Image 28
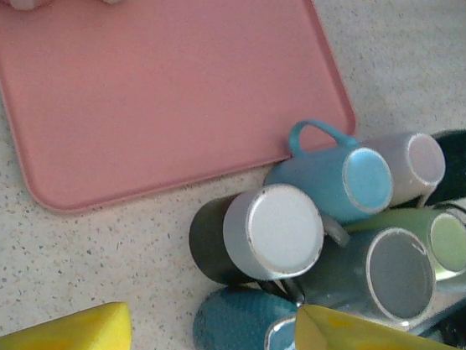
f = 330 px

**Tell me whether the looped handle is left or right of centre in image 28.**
Right

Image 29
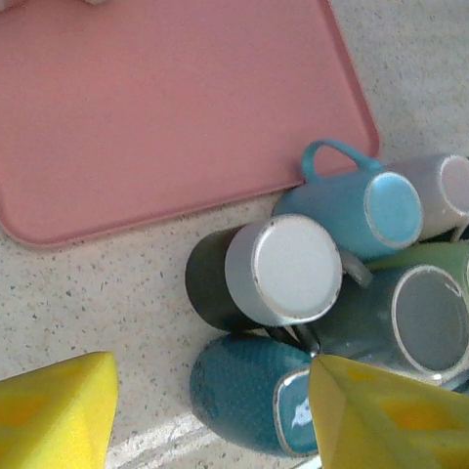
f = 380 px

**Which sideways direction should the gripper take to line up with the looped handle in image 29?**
Right

